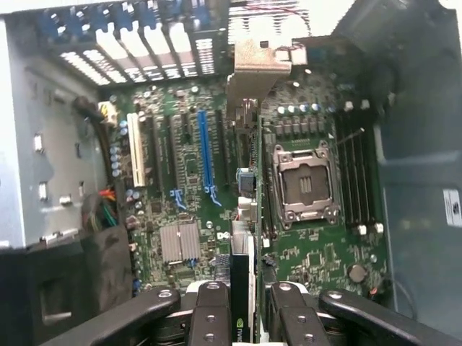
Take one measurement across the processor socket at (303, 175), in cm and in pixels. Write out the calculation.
Physical span ≈ 8.3 cm
Endpoints: (301, 151), (309, 220)
Span in pixels = √((309 − 301)² + (220 − 151)²) = 69 px
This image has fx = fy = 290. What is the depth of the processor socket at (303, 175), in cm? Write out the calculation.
Distance = focal length × physical span ÷ span in pixels = 290 × 8.3 ÷ 69 = 34.9 cm
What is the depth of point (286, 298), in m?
0.10
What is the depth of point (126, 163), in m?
0.34
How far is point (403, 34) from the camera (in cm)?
26.2
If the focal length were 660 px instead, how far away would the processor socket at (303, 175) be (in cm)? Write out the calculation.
Distance = focal length × physical span ÷ span in pixels = 660 × 8.3 ÷ 69 = 79.4 cm
